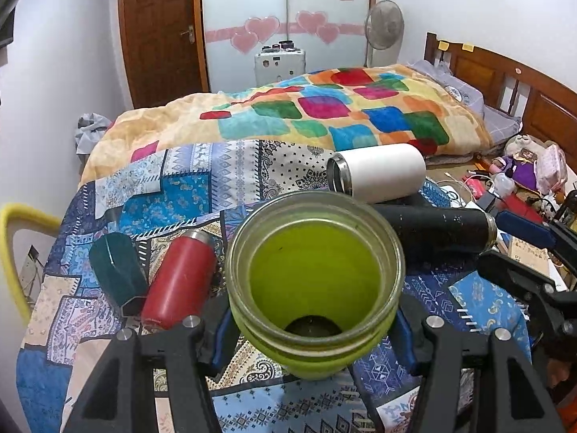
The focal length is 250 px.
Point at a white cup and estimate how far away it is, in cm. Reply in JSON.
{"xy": [378, 171], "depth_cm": 31.5}
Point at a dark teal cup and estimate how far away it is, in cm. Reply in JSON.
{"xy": [115, 265], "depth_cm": 20.4}
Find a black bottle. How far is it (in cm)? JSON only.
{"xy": [437, 229], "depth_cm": 25.0}
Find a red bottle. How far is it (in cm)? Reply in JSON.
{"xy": [178, 277], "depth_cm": 20.6}
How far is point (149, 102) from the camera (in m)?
2.029
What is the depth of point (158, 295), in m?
0.184
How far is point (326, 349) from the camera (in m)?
0.066
